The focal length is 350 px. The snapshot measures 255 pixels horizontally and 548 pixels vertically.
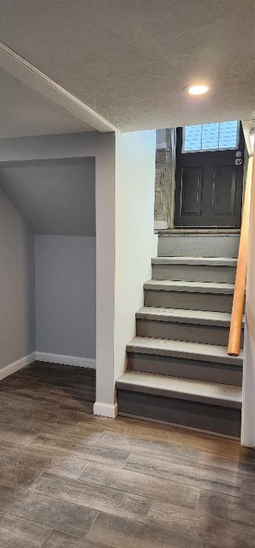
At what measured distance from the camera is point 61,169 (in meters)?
2.78

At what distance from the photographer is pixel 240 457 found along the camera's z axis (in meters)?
2.16

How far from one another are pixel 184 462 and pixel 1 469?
3.55 ft

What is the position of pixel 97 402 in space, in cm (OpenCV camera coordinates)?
(-22, 98, 263)

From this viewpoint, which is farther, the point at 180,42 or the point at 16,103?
the point at 16,103

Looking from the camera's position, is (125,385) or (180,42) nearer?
(180,42)

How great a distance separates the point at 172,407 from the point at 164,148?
10.8 feet

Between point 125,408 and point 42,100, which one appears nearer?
point 42,100

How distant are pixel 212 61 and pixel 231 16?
0.91 ft

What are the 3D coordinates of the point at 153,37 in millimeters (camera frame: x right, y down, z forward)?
(95, -863, 1266)

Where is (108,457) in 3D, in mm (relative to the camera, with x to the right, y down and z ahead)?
(-116, 1121, 2123)

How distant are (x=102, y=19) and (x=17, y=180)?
2.05 m

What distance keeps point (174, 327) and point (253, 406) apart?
87 cm

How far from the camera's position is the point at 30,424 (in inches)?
97.9

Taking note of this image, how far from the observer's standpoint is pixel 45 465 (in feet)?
6.68

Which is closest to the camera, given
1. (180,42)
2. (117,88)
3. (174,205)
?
(180,42)

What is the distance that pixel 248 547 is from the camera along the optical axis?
1512 mm

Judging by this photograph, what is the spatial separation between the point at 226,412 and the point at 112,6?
2296mm

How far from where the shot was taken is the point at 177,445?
2.25m

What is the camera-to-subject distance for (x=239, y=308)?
2.28 meters

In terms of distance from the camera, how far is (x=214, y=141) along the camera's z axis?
4480mm

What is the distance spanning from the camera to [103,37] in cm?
127

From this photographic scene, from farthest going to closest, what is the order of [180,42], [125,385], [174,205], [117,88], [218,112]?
[174,205], [125,385], [218,112], [117,88], [180,42]
